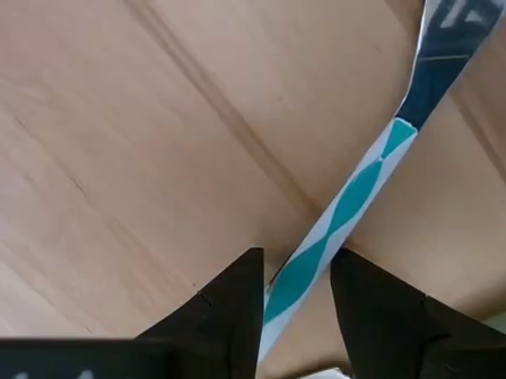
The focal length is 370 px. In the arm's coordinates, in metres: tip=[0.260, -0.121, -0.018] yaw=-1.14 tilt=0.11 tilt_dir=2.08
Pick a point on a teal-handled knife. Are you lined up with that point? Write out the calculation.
Teal-handled knife: pixel (355, 203)
Going straight down, the gripper lands at: (301, 270)
Error right in the image ≈ 0.013 m
Error up in the image ≈ 0.026 m
Image right, in the arm's axes = (cos(yaw), sin(yaw)) = (cos(-1.14), sin(-1.14)) = (0.418, -0.909)
Image up, in the arm's axes = (-sin(yaw), cos(yaw)) = (0.909, 0.418)
Move = error right × image right + error up × image up = 0.013 × (0.418, -0.909) + 0.026 × (0.909, 0.418) = (0.029, -0.001) m
Target = tip + move = (0.260, -0.121) + (0.029, -0.001) = (0.289, -0.122) m
Length of the move = √(0.029² + (-0.001)²) = 0.029 m
Lined up (within 0.02 m)? 0.029 ≥ 0.02, so no
